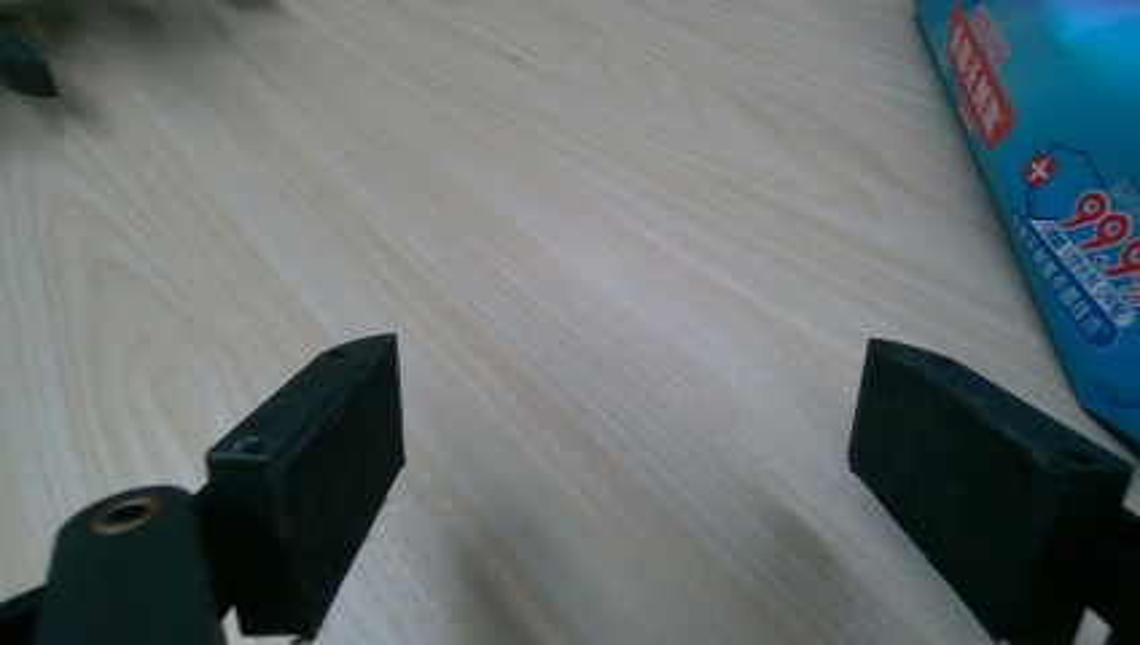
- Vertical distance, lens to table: 113 mm
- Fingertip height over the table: 20 mm
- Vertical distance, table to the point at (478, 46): 0 mm
